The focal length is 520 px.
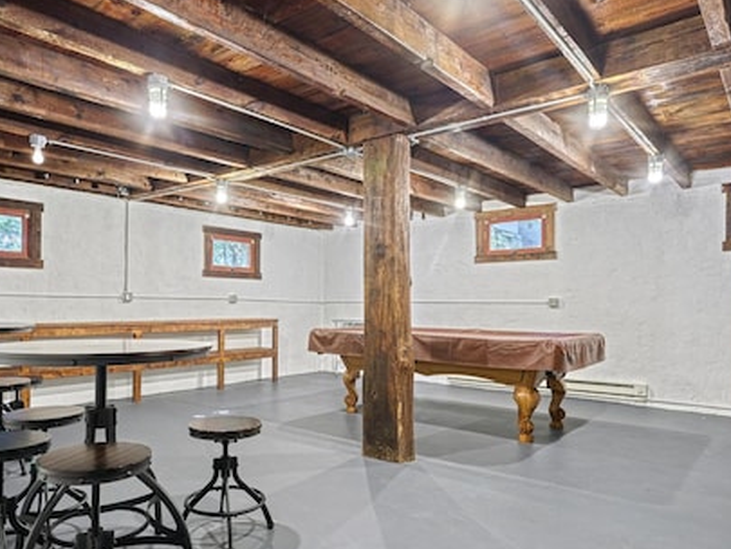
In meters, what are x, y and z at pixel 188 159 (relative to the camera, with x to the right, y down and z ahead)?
(-1.82, -1.16, 5.26)

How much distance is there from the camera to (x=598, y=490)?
3.26 m

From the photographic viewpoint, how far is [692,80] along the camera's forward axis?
3.75 m

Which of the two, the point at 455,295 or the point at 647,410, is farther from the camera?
the point at 455,295

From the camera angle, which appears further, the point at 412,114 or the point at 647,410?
the point at 647,410

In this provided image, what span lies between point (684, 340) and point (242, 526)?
526 centimetres

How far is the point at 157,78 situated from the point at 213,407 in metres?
3.63

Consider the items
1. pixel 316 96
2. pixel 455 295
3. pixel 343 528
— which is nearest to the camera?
pixel 343 528

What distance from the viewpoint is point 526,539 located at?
2546 mm

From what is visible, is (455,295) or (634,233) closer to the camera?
(634,233)

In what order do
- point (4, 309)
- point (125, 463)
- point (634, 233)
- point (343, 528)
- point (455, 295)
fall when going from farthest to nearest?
point (455, 295), point (634, 233), point (4, 309), point (343, 528), point (125, 463)

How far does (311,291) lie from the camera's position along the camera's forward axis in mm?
8945

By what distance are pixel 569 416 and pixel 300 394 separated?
302 cm

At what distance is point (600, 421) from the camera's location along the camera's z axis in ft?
16.9

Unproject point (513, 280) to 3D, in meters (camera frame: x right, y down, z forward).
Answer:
(1.92, 0.10, 7.15)

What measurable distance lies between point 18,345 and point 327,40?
2.22 m

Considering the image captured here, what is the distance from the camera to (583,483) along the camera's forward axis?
338 centimetres

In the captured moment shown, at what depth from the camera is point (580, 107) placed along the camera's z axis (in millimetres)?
4209

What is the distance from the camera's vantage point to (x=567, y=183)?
6.57 m

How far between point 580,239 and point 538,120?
295 cm

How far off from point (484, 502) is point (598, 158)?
3.87 metres

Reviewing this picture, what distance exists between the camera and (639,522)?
2.79 m

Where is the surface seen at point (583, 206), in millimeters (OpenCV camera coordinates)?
(2617, -804, 6693)
